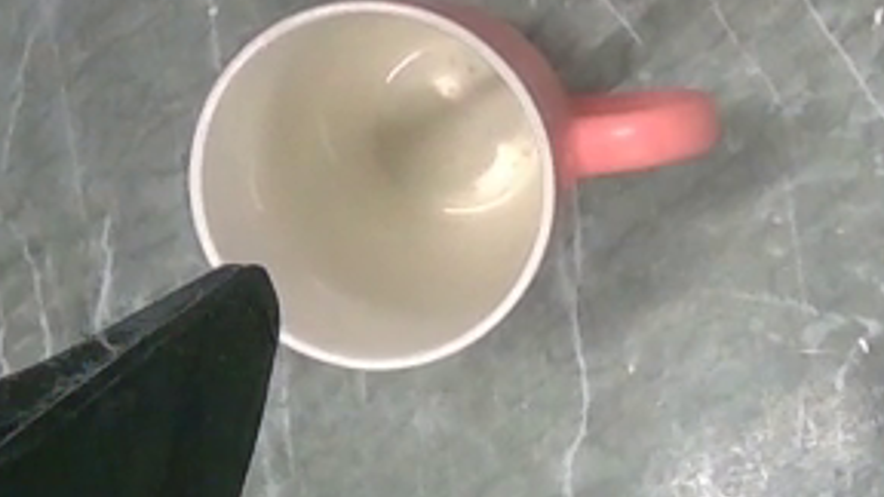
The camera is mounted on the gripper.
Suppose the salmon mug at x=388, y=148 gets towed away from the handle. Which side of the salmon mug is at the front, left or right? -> Left.
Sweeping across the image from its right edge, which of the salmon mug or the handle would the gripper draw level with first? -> The handle.
